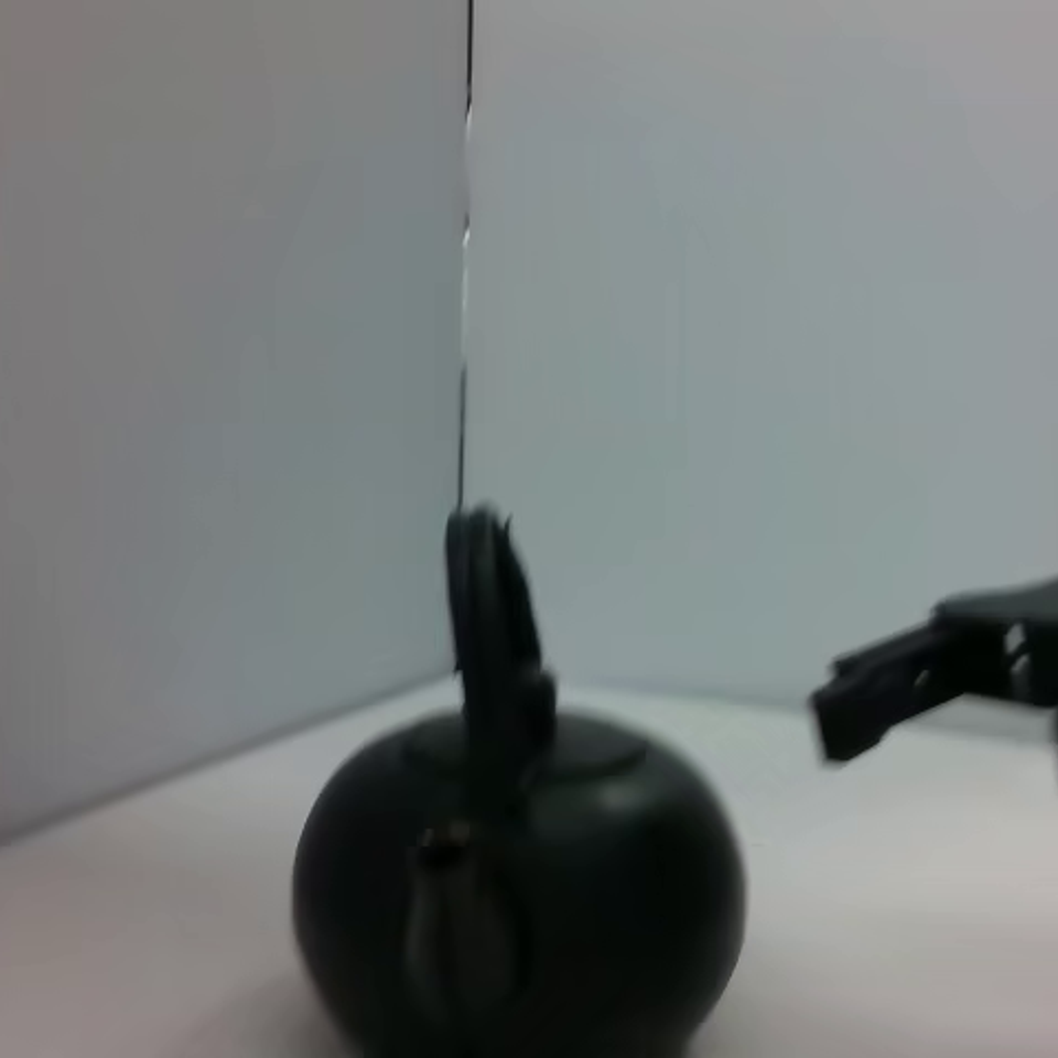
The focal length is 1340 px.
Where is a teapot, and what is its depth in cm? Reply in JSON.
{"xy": [516, 893], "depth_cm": 34.5}
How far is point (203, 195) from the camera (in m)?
0.651
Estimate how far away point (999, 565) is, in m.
0.760
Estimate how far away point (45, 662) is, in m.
0.583
